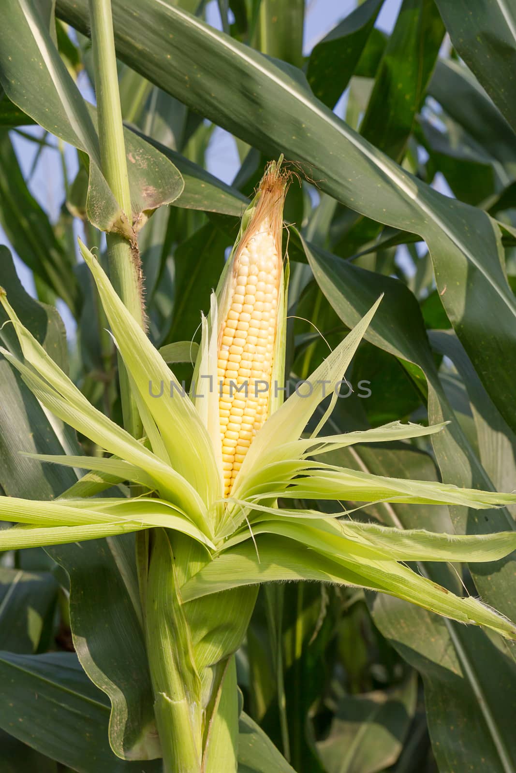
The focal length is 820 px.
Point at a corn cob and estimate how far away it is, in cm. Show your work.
Location: (250, 327)
Endpoints: (227, 494), (273, 162)
Span in the image = sqrt((273 - 227)^2 + (494 - 162)^2) = 335 px
True span: about 19.9 cm
Distance = focal length * true span / span in the image = 820 * 19.9 / 335 = 48.7 cm
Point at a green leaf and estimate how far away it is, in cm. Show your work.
Location: (167, 407)
Endpoints: (81, 243), (206, 525)
Span in the image = sqrt((206 - 81)^2 + (525 - 243)^2) = 308 px
True span: about 16.3 cm
Distance = focal length * true span / span in the image = 820 * 16.3 / 308 = 43.4 cm
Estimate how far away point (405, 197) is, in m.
0.65
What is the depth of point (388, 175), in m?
0.65
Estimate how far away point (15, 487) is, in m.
0.53
